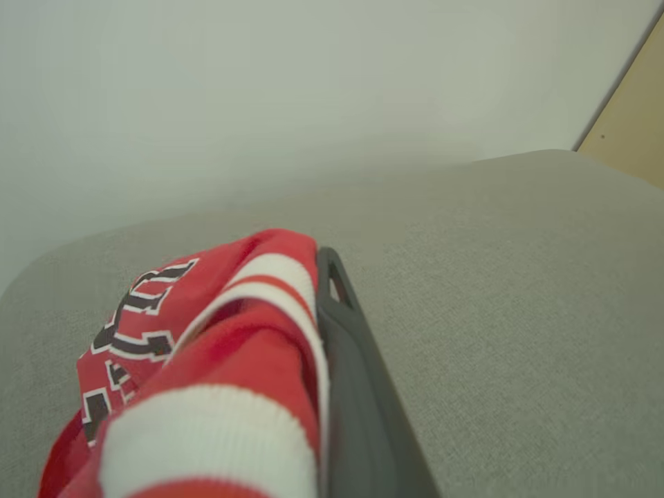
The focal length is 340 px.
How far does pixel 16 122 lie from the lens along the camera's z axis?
1.264ft

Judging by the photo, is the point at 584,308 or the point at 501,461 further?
the point at 584,308

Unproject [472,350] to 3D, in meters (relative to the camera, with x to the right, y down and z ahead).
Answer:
(0.114, 0.083, 0.294)

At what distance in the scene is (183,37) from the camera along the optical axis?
0.41m

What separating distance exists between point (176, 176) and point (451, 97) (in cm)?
54.7

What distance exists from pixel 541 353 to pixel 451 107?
1.843 feet

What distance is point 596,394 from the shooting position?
11.50 inches

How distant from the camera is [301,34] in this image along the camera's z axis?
472 millimetres

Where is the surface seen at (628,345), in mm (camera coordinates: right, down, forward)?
(273, 89, 338)

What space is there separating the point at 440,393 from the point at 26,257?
2.212 ft

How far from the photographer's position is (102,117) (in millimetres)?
432

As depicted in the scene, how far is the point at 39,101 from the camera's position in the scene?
0.38 metres

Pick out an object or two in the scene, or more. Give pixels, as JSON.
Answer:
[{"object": "red-and-white soft jersey", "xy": [211, 325]}]

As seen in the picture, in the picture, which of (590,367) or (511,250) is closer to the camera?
(590,367)

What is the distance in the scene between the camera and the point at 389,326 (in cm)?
29.2

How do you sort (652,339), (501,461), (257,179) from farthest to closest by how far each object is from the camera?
(257,179)
(652,339)
(501,461)

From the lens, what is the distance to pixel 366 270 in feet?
1.08

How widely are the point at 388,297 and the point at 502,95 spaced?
25.73 inches
